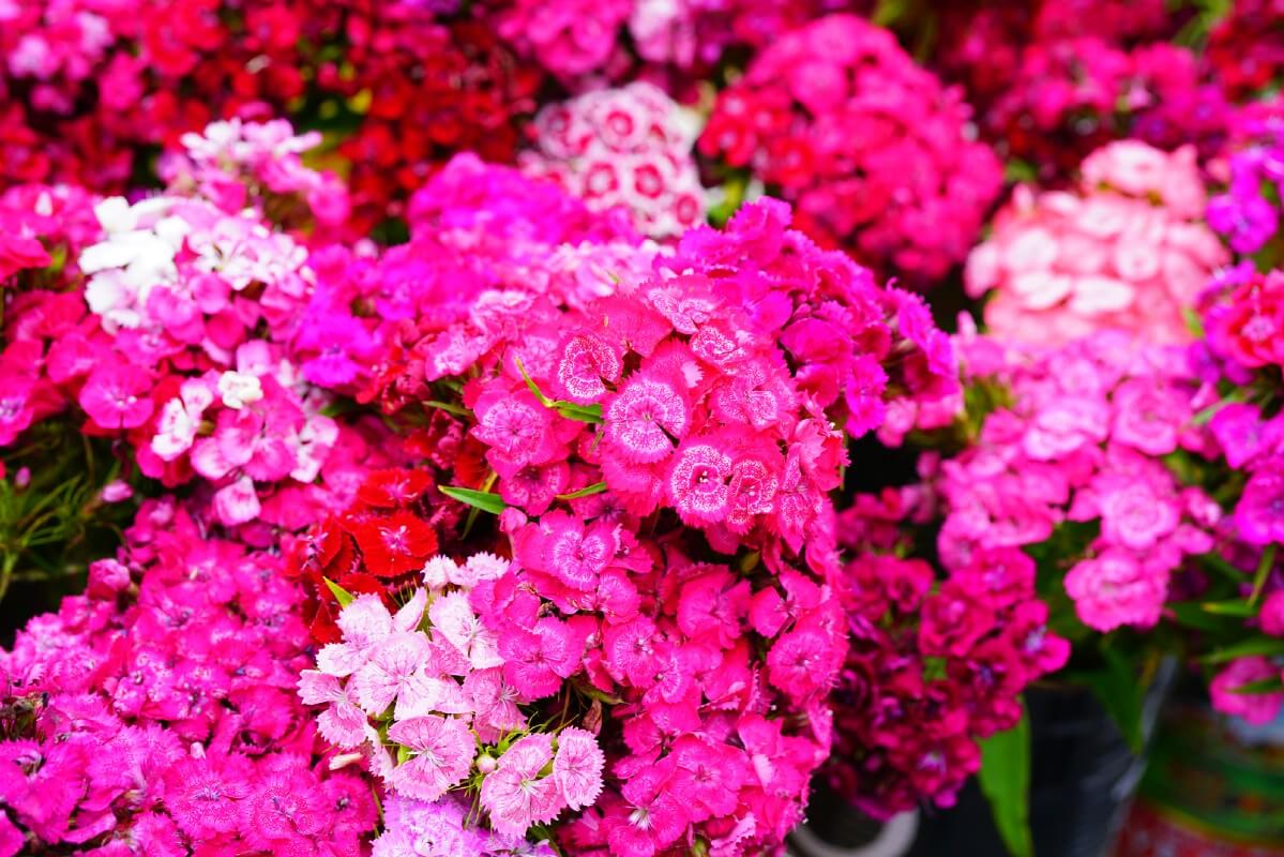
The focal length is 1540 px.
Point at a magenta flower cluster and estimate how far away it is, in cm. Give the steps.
Location: (1083, 470)
Opposite edges: (1018, 347), (1157, 619)
Span in the image = sqrt((1157 - 1018)^2 + (619 - 347)^2) = 305 px
True span ≈ 10.0 cm
Depth = focal length * true span / span in the image = 1540 * 10.0 / 305 = 50.5 cm
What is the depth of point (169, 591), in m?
0.44
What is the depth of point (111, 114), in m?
0.59
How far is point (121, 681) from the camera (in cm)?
41.3
